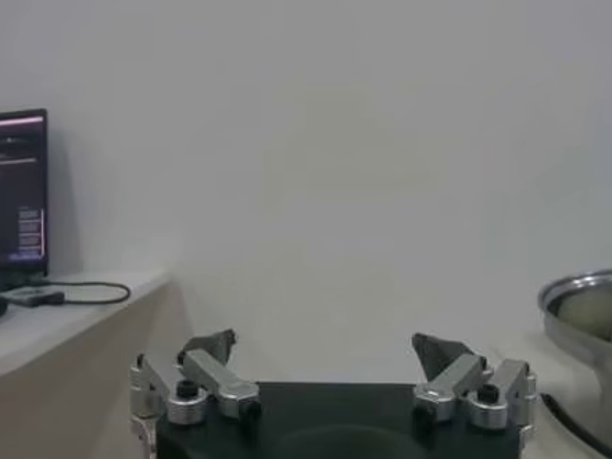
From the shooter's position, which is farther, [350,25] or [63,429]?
[63,429]

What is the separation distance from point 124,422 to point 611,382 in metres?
0.73

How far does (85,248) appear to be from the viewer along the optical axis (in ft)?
2.43

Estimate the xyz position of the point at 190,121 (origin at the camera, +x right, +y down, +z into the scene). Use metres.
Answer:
(-0.175, -0.165, 0.694)

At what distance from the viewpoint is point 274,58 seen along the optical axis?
66.5 centimetres

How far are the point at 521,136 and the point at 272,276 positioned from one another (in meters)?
0.40

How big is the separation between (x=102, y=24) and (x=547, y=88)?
0.66 m

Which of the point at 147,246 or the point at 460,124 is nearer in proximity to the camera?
the point at 460,124

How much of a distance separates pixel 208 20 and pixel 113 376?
586 mm

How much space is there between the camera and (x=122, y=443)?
76.4cm

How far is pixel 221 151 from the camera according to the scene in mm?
689

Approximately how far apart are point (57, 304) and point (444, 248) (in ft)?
1.66

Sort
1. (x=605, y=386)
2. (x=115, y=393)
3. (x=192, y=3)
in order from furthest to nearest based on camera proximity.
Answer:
(x=115, y=393)
(x=192, y=3)
(x=605, y=386)

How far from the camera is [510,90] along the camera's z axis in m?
0.61

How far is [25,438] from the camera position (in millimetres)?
795

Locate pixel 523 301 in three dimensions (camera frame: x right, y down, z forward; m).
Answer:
(0.302, 0.100, 0.629)

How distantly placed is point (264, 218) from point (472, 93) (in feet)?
1.12

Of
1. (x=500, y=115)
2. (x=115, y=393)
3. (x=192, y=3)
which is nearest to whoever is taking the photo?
(x=500, y=115)

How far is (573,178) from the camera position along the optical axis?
0.61m

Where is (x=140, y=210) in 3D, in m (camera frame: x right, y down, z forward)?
(-0.260, -0.031, 0.719)

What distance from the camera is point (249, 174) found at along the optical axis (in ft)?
2.24

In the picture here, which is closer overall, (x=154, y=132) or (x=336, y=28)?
(x=336, y=28)

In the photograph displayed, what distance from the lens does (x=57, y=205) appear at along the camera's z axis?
29.30 inches
